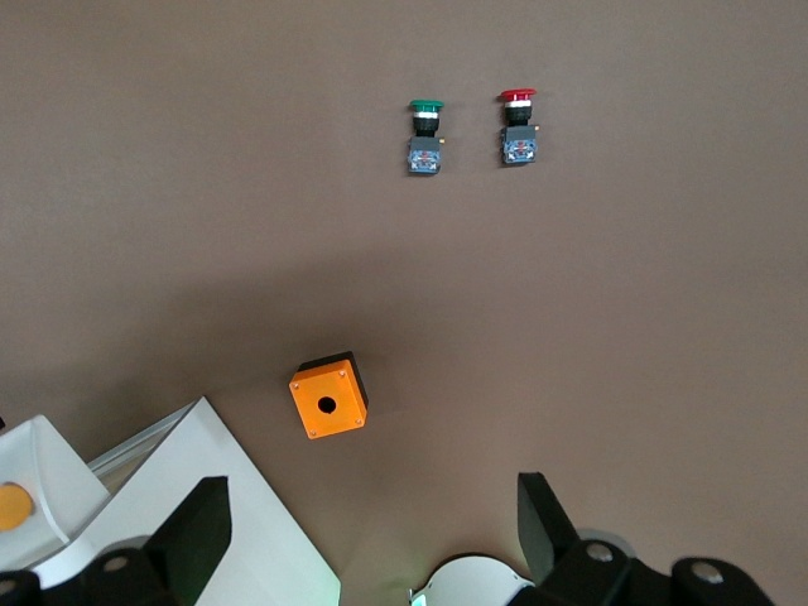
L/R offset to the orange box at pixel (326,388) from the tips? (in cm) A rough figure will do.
8 centimetres to the left
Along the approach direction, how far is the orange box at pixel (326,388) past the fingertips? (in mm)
413 millimetres
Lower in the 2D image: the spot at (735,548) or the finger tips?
the spot at (735,548)
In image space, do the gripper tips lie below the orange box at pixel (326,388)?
yes
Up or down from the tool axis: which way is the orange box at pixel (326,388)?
down
